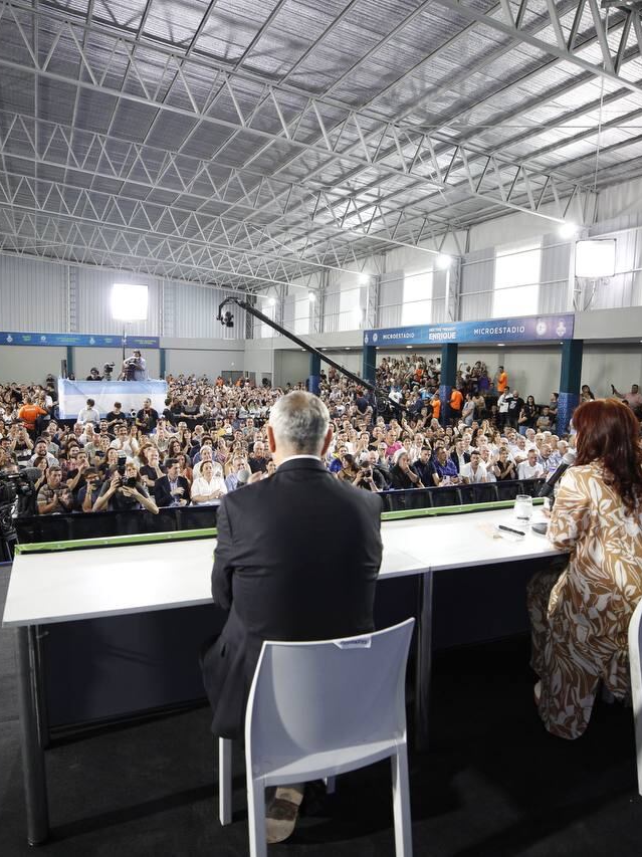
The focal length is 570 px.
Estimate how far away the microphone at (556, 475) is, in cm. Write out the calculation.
Edges: (572, 450), (542, 497)
Real size parallel to the image plane ≈ 30.9 cm
Apparent size = √((572 − 542)² + (497 − 450)²) = 56 px
Distance = focal length × real size ÷ apparent size = 570 × 30.9 ÷ 56 = 314.5 cm
